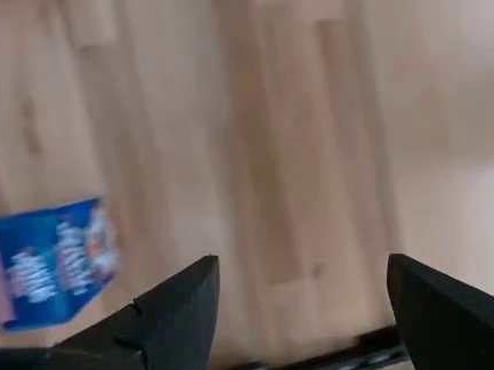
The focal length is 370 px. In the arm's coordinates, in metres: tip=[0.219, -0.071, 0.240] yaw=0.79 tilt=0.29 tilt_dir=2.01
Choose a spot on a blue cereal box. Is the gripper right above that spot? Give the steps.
Blue cereal box: pixel (49, 256)
Where the gripper would land: (257, 201)
Gap right in the image ≈ -0.137 m
Gap up in the image ≈ -0.023 m
Image right, in the arm's axes = (cos(yaw), sin(yaw)) = (cos(0.79), sin(0.79)) = (0.704, 0.710)
Image up, in the arm's axes = (-sin(yaw), cos(yaw)) = (-0.710, 0.704)
Move = gap right × image right + gap up × image up = -0.137 × (0.704, 0.710) + (-0.023) × (-0.710, 0.704) = (-0.080, -0.113) m
Target = tip + move = (0.219, -0.071) + (-0.080, -0.113) = (0.139, -0.184) m
Length of the move = √((-0.080)² + (-0.113)²) = 0.138 m
Lined up (within 0.02 m)? 0.138 ≥ 0.02, so no
